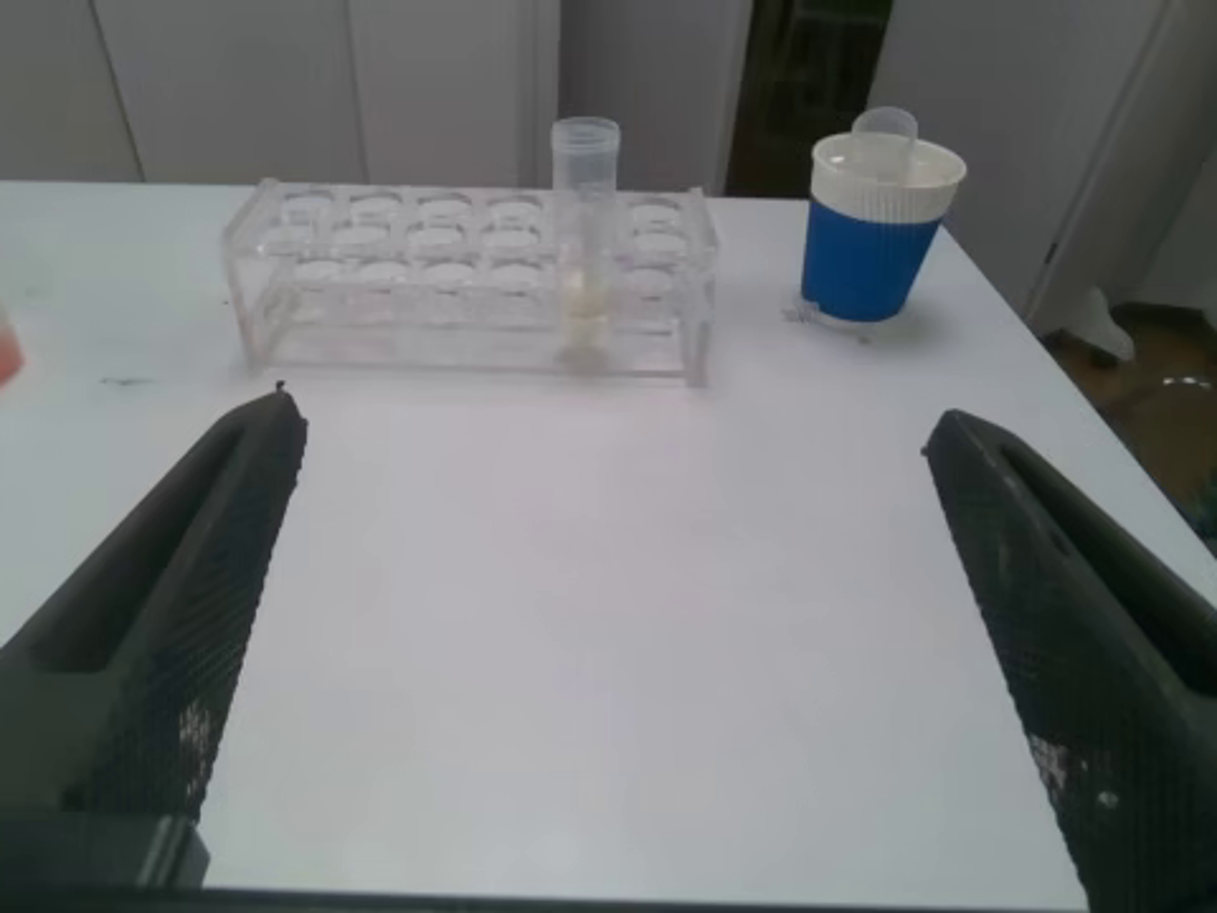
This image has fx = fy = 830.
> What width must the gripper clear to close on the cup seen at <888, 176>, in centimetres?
6.7 centimetres.
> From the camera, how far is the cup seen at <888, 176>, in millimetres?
423 millimetres.
